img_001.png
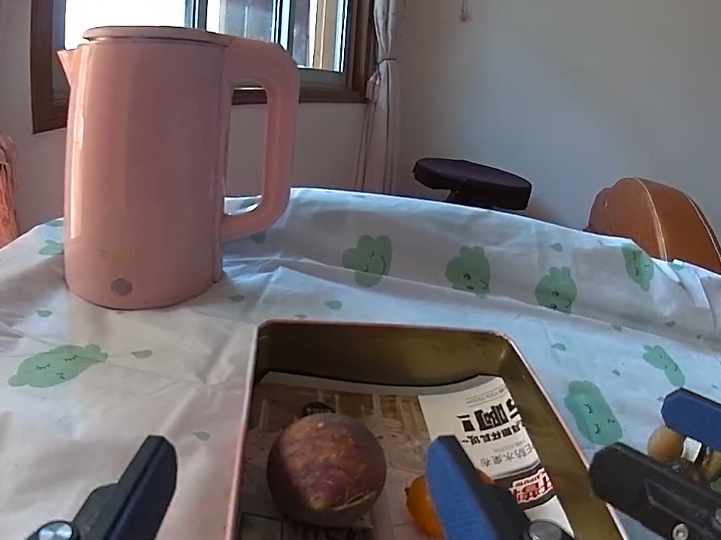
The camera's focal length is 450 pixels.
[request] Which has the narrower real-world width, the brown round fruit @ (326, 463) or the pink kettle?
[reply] the brown round fruit
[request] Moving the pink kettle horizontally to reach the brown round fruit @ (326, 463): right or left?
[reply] right
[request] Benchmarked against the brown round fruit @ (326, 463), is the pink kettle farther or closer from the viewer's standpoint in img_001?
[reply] farther
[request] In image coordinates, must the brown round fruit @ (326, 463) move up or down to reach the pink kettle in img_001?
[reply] up
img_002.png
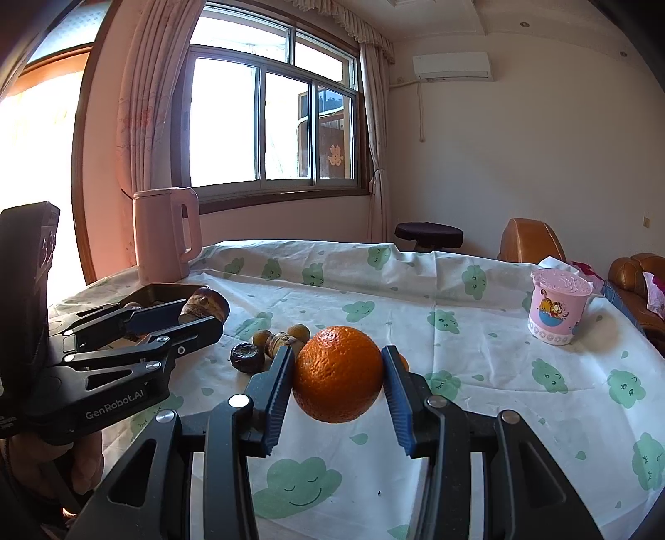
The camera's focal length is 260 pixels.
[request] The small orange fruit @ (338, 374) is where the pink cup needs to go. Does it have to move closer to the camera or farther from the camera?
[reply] closer
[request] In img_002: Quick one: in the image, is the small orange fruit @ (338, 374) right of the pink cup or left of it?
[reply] left
